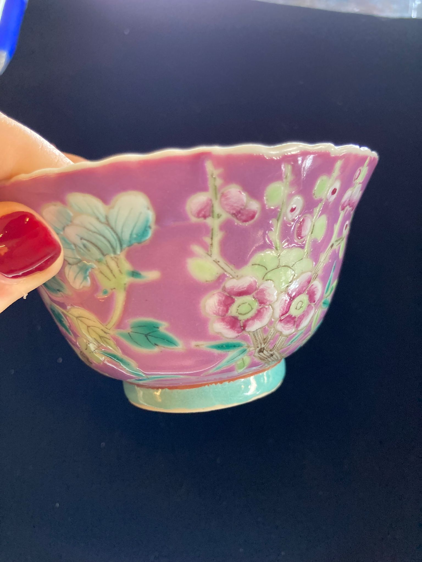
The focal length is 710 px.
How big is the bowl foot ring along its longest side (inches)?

1.9 in

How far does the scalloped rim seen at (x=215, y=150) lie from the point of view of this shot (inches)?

6.7 in

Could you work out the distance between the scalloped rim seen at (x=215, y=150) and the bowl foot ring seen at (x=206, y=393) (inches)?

3.4 in

